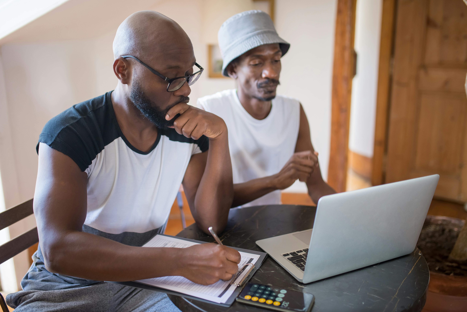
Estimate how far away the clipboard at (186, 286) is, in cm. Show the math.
Endpoints: (119, 283), (266, 253)
Real size ≈ 36.2 cm
Apparent size = sqrt((266 - 119)^2 + (283 - 253)^2) = 150 px
Focal length ≈ 340 px
Distance = focal length * real size / apparent size = 340 * 36.2 / 150 = 82.1 cm
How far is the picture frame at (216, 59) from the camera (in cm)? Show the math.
Endpoints: (215, 44), (216, 77)
Real size ≈ 29.4 cm
Apparent size = sqrt((216 - 215)^2 + (77 - 44)^2) = 33 px
Distance = focal length * real size / apparent size = 340 * 29.4 / 33 = 302.9 cm
